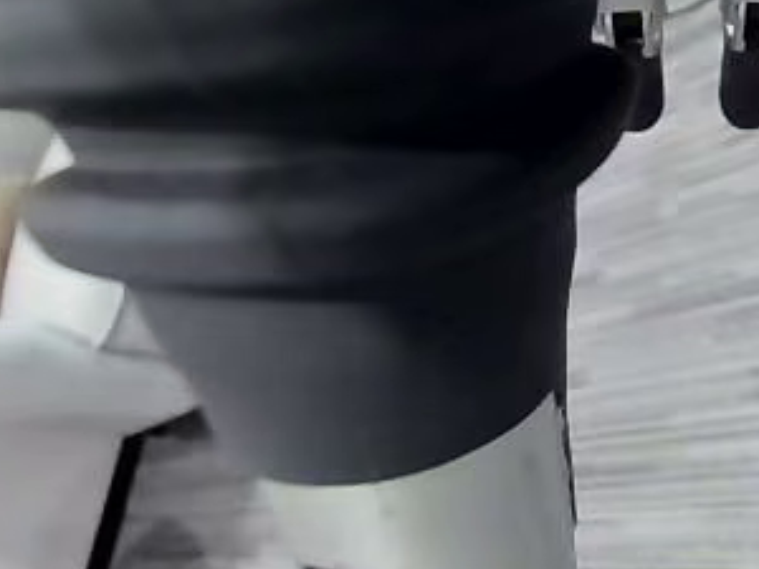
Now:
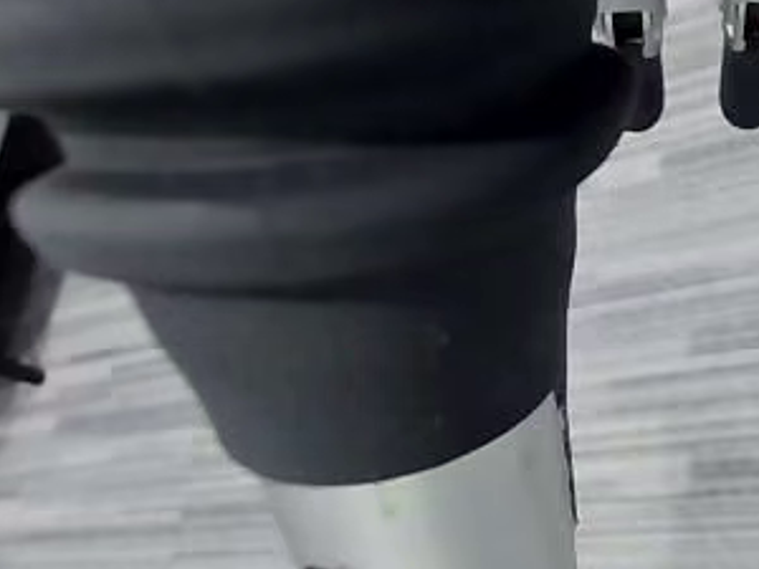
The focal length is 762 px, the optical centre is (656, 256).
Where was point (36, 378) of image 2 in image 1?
hidden
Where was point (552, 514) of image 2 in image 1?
on the gripper
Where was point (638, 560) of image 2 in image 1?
out of view
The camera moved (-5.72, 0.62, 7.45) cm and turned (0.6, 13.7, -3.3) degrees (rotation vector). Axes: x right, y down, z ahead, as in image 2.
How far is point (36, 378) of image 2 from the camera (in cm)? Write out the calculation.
Same point in image 1: hidden, so can't triangulate
Depth ≈ 112.1 cm
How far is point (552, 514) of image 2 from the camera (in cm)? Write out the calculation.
Same point in image 1: it moves with the camera, so can't triangulate
Depth ≈ 7.2 cm
